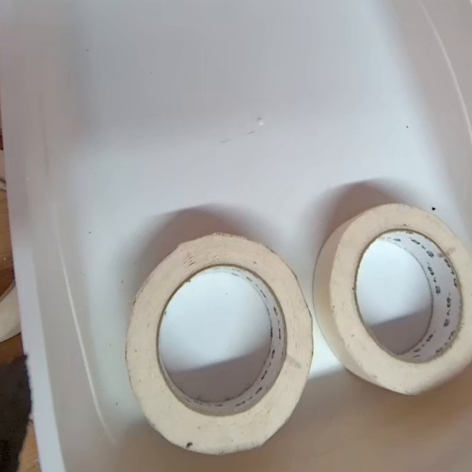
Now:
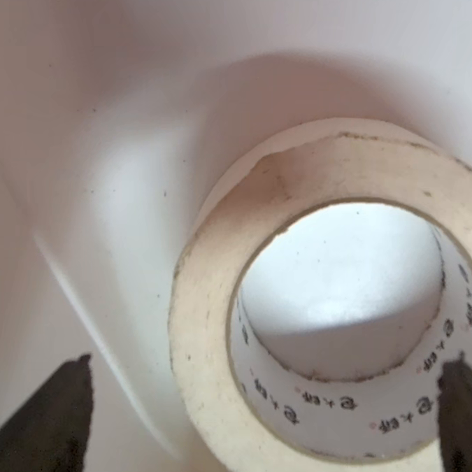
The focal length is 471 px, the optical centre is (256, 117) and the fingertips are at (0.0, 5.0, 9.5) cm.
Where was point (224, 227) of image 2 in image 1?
[159, 278]
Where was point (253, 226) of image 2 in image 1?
[174, 277]
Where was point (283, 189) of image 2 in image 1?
[190, 258]
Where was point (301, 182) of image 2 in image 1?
[198, 255]
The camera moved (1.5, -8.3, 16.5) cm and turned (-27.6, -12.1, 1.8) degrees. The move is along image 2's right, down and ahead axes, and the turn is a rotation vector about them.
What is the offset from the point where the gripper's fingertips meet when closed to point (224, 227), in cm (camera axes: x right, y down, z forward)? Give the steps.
Match in image 1: (159, 278)
Lens distortion: small
Corrected for the turn = (159, 278) rotated by (27.6, 12.1, -1.8) degrees = (265, 44)
Parallax in y = 44 - 227 = -183 px
Pixels from centre = 44 - 117 = -73 px
Depth = (focal length * move down - pixels from centre * move ahead) / parallax = (471 * (-8.3) - (-73) * 16.5) / (-183) = (-3909.3 - (-1204.5)) / (-183) = -2704.8 / (-183) = 14.8 cm
Right of the camera: about -1.0 cm
Down from the camera: about 3.2 cm
Offset = (right, down, depth) - fingertips = (-1.0, 3.2, 14.8) - (0.0, 5.0, 9.5) = (-1.0, -1.8, 5.3) cm
Between the fingers? no
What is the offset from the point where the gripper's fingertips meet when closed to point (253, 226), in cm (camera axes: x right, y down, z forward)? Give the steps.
Match in image 1: (174, 277)
Lens distortion: small
Corrected for the turn = (174, 277) rotated by (27.6, 12.1, -1.8) degrees = (279, 43)
Parallax in y = 43 - 226 = -183 px
Pixels from centre = 43 - 117 = -74 px
Depth = (focal length * move down - pixels from centre * move ahead) / parallax = (471 * (-8.3) - (-74) * 16.5) / (-183) = (-3909.3 - (-1221)) / (-183) = -2688.3 / (-183) = 14.7 cm
Right of the camera: about -0.1 cm
Down from the camera: about 3.2 cm
Offset = (right, down, depth) - fingertips = (-0.1, 3.2, 14.7) - (0.0, 5.0, 9.5) = (-0.1, -1.8, 5.2) cm
Between the fingers? no
